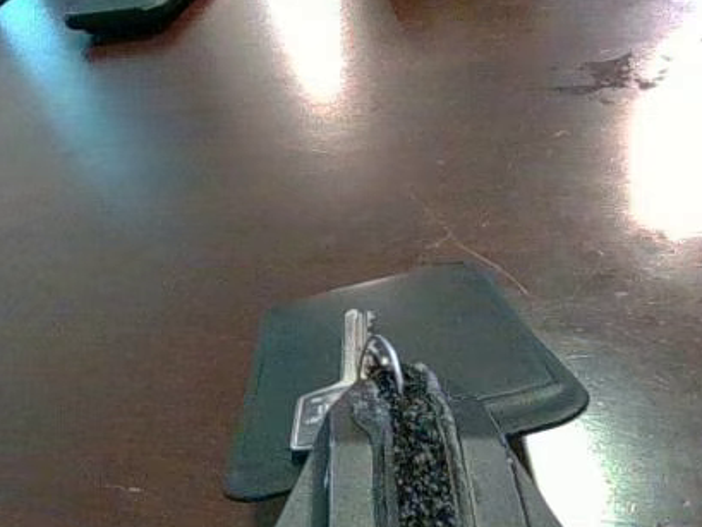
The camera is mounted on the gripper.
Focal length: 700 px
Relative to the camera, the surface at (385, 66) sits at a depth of 31.6 cm.
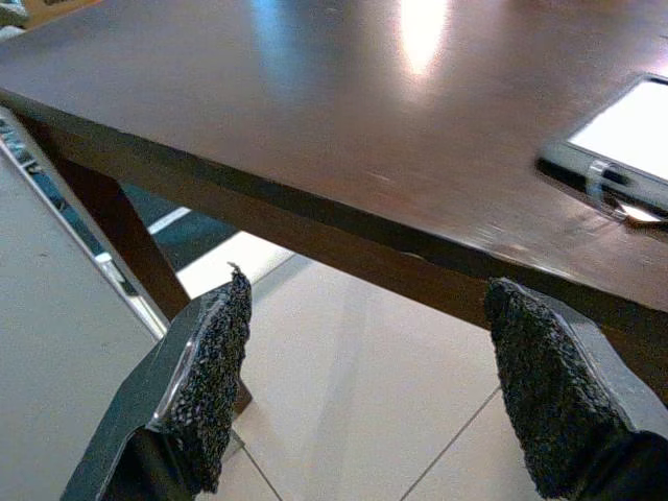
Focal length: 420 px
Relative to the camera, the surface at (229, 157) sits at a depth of 21.4 cm.
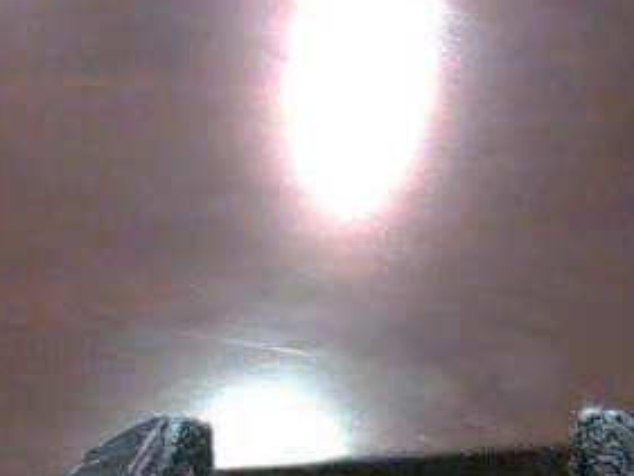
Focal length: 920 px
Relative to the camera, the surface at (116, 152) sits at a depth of 28.3 cm.
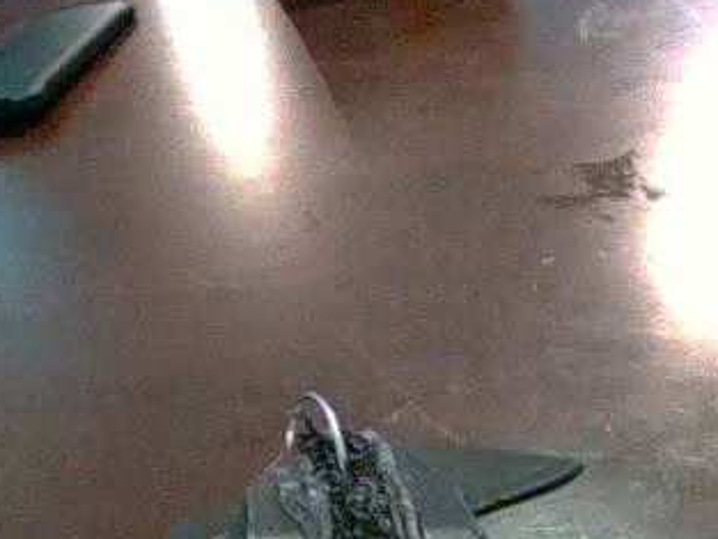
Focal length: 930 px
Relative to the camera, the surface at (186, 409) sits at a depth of 22.8 cm.
